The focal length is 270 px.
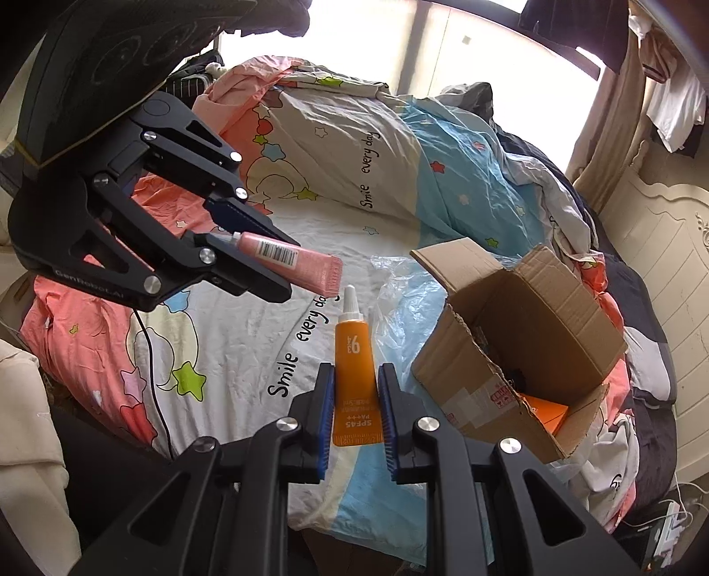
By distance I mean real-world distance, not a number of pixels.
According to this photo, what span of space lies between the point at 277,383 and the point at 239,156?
310 mm

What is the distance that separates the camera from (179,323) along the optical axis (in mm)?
388

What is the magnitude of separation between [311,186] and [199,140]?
592mm

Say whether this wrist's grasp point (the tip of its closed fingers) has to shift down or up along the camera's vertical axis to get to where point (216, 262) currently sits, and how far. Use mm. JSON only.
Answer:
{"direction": "up", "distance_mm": 54}

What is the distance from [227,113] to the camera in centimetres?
51.8

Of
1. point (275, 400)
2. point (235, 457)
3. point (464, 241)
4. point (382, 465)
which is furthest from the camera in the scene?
point (464, 241)

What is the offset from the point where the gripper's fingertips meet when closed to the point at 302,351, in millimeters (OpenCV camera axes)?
(-81, 36, 271)

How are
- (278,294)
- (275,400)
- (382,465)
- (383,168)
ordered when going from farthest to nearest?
(383,168) > (275,400) > (382,465) > (278,294)

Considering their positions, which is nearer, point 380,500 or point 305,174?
point 380,500

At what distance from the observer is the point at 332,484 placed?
291 millimetres

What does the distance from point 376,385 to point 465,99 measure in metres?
0.804

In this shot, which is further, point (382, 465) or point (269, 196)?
point (269, 196)

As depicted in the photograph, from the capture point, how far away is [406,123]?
0.569 m

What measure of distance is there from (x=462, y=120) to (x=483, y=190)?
0.223 meters

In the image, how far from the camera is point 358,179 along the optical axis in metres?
0.594

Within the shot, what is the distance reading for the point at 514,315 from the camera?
38.6cm

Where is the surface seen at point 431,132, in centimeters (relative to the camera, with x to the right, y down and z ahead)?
(18.4, -41.1, 54.3)

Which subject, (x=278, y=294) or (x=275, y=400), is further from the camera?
(x=275, y=400)

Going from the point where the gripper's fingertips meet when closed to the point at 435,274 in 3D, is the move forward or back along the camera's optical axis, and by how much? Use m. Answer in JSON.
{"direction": "forward", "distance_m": 0.192}

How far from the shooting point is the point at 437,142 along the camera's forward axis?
534 mm

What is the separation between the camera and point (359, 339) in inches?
4.70

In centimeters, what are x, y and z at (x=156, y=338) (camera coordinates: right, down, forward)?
(-33.1, 5.9, 36.3)

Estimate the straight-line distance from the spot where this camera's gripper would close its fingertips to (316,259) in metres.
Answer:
0.063

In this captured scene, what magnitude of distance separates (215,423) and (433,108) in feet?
2.707

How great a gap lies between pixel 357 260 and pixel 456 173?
308mm

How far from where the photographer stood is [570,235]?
0.514 m

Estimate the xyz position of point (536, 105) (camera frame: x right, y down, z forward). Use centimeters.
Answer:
(89.0, -97.4, 83.7)
